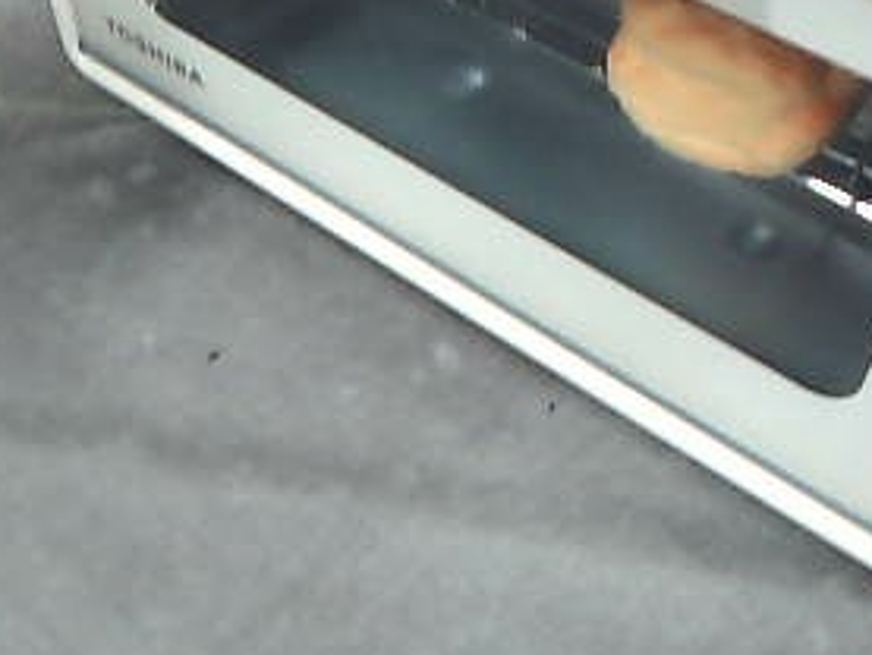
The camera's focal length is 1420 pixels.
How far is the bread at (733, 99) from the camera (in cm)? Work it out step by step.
Real size ≈ 4.9 cm
Edge pixels: (614, 44), (823, 141)
Size in the image = √((823 − 614)² + (141 − 44)²) = 230 px
Distance = focal length × real size / size in the image = 1420 × 4.9 / 230 = 30.3 cm
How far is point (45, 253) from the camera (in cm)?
45.2
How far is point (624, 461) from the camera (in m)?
0.388
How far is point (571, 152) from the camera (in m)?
0.402
